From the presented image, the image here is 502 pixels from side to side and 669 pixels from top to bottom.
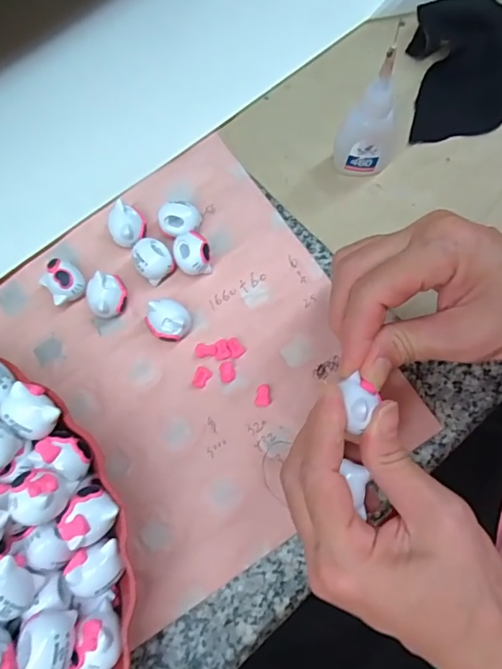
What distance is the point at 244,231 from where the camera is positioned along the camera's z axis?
31.9 cm

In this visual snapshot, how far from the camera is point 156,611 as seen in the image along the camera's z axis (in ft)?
0.846

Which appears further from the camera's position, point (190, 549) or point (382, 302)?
point (190, 549)

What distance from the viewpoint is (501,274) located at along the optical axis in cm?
20.3

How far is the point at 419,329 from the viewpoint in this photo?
225 mm

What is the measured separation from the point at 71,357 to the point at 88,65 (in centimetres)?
24.2

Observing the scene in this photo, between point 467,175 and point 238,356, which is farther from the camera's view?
point 467,175

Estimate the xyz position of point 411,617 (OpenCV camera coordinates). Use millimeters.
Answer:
(61, 109, 190)

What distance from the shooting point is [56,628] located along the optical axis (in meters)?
0.208

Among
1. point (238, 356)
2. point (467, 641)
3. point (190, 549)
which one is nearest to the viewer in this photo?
point (467, 641)

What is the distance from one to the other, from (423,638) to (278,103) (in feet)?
1.062

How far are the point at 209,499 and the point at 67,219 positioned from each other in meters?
0.284

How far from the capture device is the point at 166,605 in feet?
0.848

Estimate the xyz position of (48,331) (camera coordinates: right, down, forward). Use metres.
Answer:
(-0.124, -0.002, 0.305)

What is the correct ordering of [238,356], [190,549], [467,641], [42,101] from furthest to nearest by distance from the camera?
[42,101] > [238,356] > [190,549] > [467,641]

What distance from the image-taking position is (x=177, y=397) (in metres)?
0.290

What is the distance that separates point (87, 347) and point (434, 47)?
1.011ft

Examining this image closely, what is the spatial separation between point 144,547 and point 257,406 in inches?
3.83

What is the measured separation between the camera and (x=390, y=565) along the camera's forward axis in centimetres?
19.0

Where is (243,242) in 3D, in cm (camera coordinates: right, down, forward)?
(-0.5, -5.9, 31.7)

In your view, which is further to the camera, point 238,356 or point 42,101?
point 42,101

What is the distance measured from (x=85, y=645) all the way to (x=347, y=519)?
124mm

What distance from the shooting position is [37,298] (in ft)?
1.018
